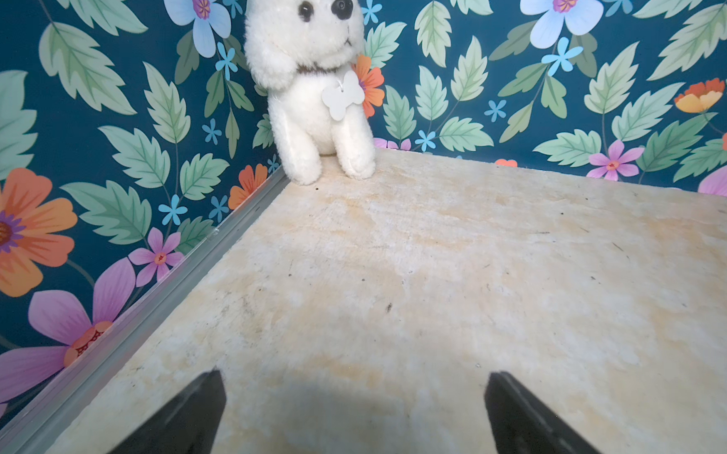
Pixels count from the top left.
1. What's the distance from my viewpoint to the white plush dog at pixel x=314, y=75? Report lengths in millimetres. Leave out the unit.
323
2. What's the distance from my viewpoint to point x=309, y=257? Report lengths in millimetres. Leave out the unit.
274
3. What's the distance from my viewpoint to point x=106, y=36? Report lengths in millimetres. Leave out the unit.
226
